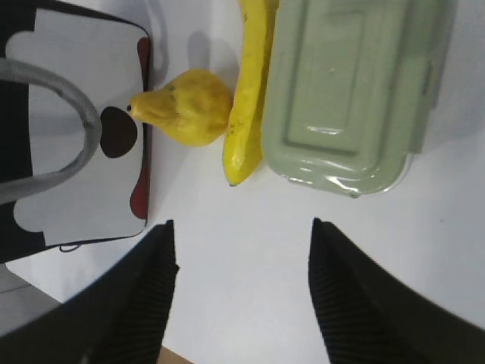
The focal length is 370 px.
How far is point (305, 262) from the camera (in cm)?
31.6
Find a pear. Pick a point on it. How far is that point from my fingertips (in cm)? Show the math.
Where the fingertips would meet: pixel (240, 246), depth ≈ 12.1 cm
Pear: pixel (186, 105), depth ≈ 31.5 cm
Forward = object depth - fingertip depth = 31.5 - 12.1 = 19.4 cm
Right of the fingertips ≈ -4.8 cm
Down from the fingertips ≈ -7.8 cm
Total distance = sqrt(forward^2 + right^2 + down^2) = sqrt(19.4^2 + (-4.8)^2 + (-7.8)^2) = 21.5 cm
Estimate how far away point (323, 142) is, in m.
0.236
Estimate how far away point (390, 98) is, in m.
0.210
